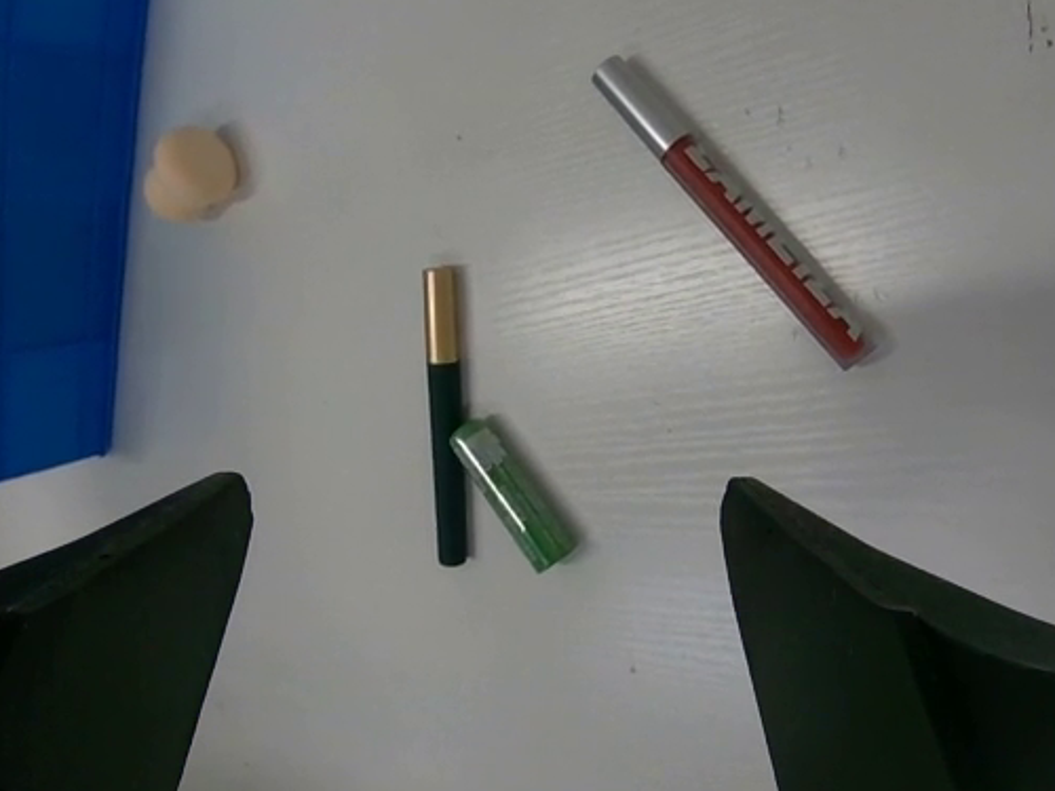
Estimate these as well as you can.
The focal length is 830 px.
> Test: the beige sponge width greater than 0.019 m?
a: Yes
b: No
a
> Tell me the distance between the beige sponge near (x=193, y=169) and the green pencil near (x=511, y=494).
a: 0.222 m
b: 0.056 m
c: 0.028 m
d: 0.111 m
a
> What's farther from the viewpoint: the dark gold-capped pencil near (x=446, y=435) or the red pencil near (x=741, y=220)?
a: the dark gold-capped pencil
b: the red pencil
a
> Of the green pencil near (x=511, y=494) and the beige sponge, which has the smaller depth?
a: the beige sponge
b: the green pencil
b
